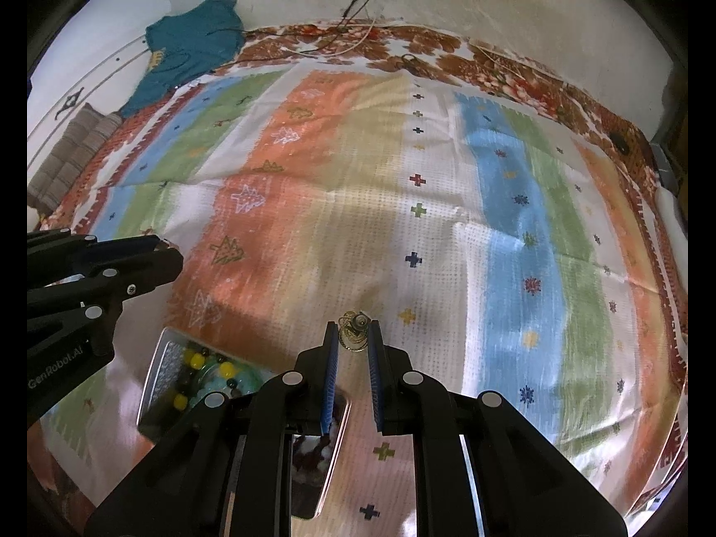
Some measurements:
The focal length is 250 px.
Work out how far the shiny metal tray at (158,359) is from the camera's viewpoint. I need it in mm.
134 millimetres
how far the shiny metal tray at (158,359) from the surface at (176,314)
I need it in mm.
80 millimetres
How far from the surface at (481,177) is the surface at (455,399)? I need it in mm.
308 millimetres
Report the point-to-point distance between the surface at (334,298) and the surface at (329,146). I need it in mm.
212 millimetres
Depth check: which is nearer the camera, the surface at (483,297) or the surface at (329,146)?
the surface at (483,297)
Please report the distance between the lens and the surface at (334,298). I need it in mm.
226 millimetres
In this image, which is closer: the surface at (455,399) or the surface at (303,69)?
the surface at (455,399)
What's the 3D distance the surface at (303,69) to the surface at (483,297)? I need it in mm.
585 millimetres
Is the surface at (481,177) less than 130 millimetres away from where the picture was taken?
no
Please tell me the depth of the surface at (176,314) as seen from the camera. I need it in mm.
204 millimetres
